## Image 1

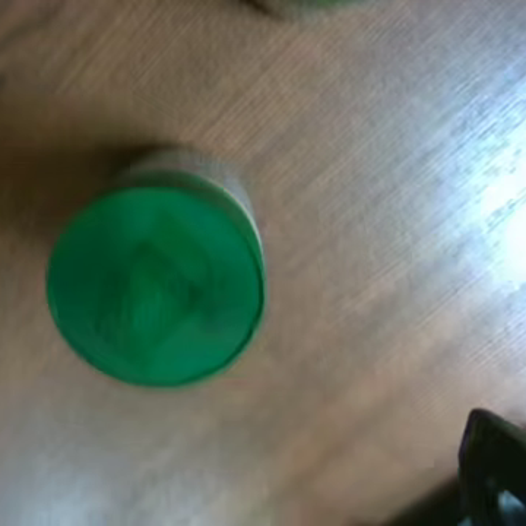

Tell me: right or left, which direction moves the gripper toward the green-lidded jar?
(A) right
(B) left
B
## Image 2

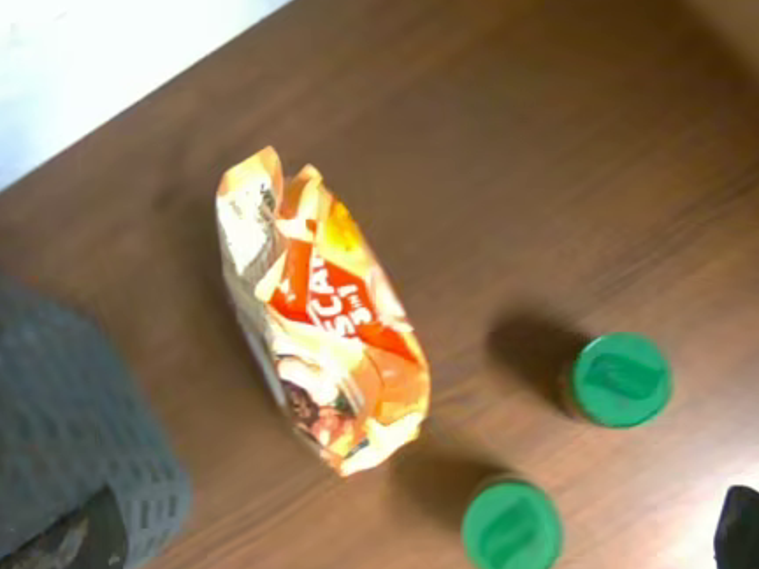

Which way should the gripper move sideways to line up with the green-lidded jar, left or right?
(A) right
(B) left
A
